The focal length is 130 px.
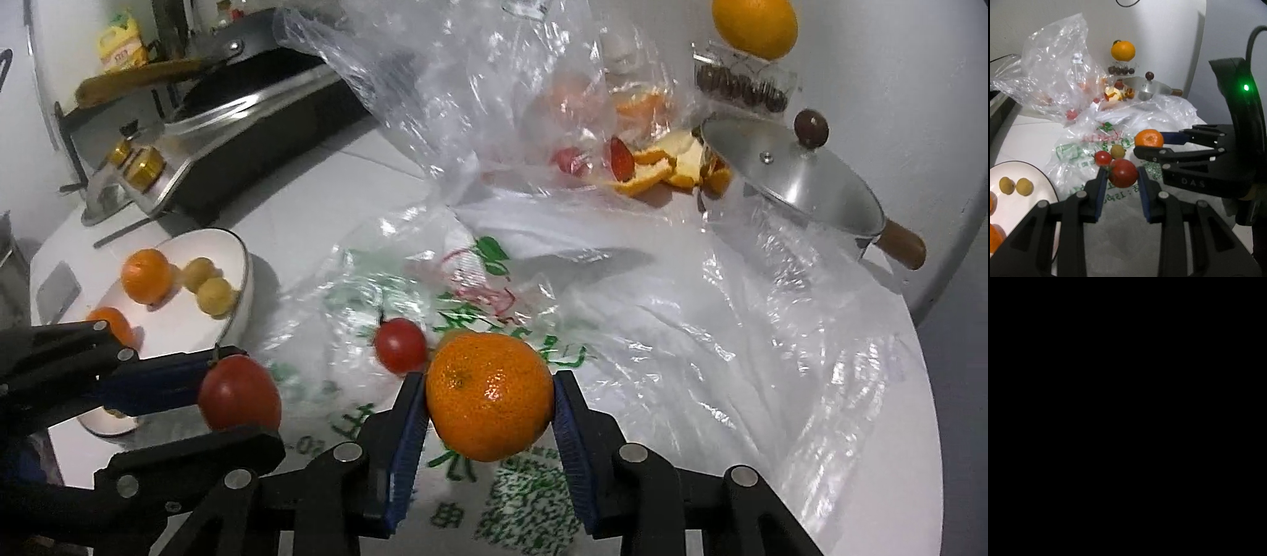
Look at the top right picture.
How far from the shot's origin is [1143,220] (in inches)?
5.95

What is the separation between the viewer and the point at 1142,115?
25.8 cm

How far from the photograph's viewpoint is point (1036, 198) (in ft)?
0.446

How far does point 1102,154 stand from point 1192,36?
0.929 meters

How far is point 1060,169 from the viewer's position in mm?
179

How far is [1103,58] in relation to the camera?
510 mm

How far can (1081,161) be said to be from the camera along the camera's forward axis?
206mm

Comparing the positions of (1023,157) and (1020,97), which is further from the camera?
(1020,97)

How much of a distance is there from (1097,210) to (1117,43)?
1.763ft

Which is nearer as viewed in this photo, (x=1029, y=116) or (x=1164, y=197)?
(x=1164, y=197)

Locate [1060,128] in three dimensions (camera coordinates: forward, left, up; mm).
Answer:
(275, 158, 24)

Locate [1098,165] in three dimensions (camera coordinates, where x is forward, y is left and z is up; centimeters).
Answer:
(20.7, 4.8, -4.5)

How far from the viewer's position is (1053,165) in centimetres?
18.5

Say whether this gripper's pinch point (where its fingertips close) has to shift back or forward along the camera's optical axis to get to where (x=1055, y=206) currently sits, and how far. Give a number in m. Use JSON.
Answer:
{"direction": "back", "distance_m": 0.064}

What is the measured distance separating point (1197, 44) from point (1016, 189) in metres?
1.112

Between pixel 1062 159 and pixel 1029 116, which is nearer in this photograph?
pixel 1062 159

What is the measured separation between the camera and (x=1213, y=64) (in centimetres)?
6.3

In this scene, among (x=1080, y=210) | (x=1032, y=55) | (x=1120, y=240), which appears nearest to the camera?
(x=1080, y=210)

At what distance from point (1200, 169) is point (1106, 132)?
184mm

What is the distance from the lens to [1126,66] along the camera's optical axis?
0.479 m

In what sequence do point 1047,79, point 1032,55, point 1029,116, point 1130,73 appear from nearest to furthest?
point 1032,55
point 1047,79
point 1029,116
point 1130,73

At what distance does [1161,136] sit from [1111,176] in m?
0.101

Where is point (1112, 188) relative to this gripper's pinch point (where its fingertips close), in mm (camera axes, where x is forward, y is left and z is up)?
(54, 15, -42)

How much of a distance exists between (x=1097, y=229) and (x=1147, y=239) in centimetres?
6.5

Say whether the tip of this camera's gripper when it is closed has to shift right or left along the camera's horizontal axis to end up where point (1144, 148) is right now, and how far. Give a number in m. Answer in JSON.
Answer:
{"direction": "right", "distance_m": 0.027}

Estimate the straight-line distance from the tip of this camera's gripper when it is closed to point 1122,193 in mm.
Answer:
69

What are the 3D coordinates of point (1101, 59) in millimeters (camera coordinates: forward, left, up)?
(511, 118, 363)
